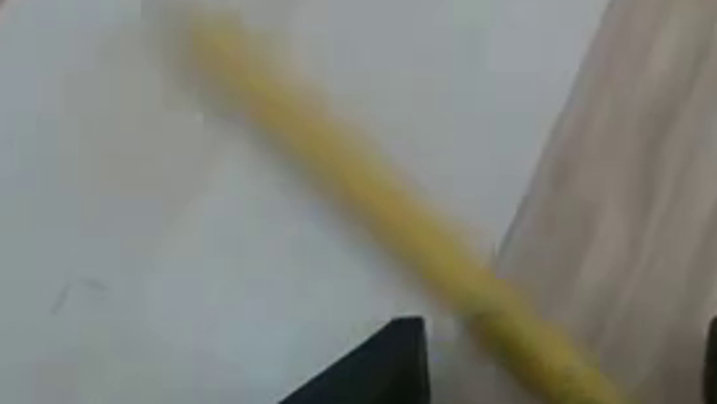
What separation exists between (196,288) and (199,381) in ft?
0.042

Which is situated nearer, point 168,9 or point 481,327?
point 481,327

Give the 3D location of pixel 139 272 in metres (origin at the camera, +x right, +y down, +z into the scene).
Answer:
(-0.030, 0.010, 0.123)

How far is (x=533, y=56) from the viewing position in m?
0.125

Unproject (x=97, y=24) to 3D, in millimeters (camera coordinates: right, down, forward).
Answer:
(-39, -27, 139)

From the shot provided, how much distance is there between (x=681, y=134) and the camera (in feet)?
0.385

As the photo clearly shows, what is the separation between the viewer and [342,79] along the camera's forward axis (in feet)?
0.423

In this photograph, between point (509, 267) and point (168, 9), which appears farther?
point (168, 9)

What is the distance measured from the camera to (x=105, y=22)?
13.8 centimetres

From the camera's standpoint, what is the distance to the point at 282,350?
11.6 centimetres

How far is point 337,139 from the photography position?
12.5cm

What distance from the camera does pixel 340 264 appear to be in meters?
0.119

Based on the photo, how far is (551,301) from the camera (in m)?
0.112

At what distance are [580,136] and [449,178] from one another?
20mm

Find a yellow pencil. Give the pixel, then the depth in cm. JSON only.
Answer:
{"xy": [447, 269], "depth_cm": 11.6}

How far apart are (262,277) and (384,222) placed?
0.018m

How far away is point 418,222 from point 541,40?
0.112ft
